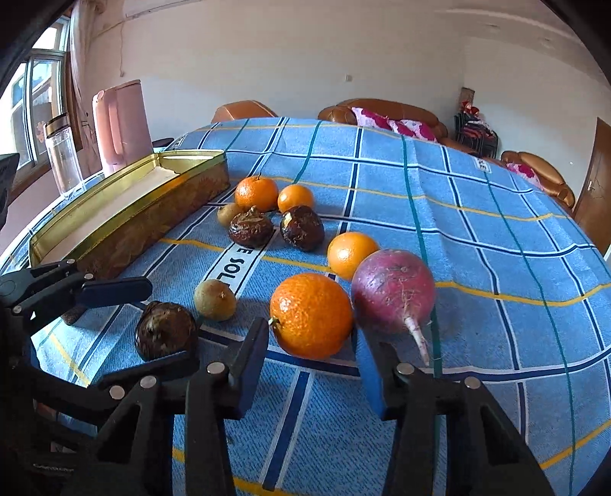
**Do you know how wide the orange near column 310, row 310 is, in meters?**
The orange near column 310, row 310: about 0.038 m.

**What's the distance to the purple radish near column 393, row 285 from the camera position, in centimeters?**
Maybe 11.4 cm.

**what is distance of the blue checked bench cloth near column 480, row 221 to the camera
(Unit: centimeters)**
Close to 24.4 cm.

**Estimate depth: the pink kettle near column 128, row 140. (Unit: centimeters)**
I'd estimate 32.9 cm.

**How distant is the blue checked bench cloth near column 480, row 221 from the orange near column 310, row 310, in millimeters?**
They're about 277 mm apart.

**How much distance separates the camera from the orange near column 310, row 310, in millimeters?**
Around 100 mm.

